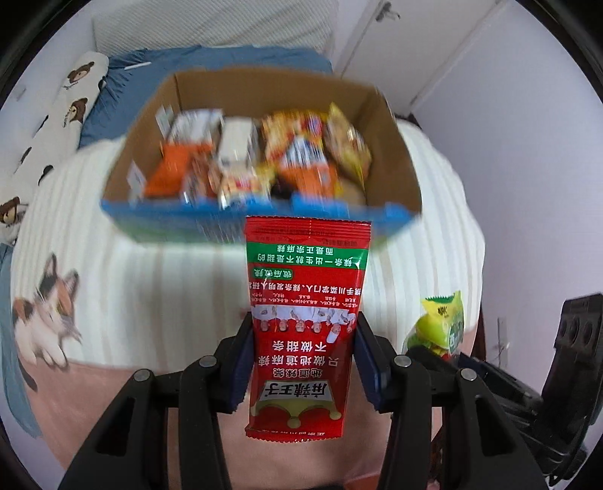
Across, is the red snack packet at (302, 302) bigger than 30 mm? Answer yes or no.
yes
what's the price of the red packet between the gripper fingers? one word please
unknown
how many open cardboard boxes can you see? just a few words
just one box
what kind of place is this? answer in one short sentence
it looks like a bedroom, with a bed and a door.
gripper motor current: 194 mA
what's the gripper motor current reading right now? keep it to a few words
it's 194 mA
